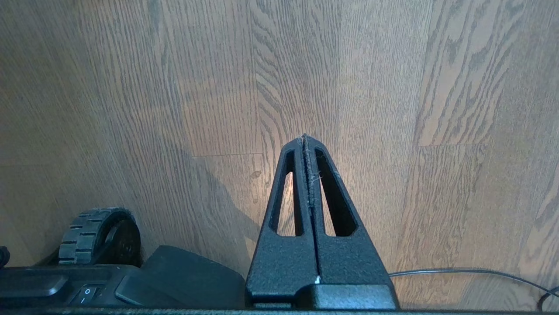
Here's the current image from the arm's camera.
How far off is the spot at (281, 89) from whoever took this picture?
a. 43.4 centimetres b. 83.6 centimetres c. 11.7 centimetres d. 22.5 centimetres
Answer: a
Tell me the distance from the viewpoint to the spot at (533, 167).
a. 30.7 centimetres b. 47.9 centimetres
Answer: b
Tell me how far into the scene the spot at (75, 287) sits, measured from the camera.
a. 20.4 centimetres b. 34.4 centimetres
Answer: b
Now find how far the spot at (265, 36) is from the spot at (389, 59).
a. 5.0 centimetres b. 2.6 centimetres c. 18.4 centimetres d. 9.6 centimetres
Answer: c
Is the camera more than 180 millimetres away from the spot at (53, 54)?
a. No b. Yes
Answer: b
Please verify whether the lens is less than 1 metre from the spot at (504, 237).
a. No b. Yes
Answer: b
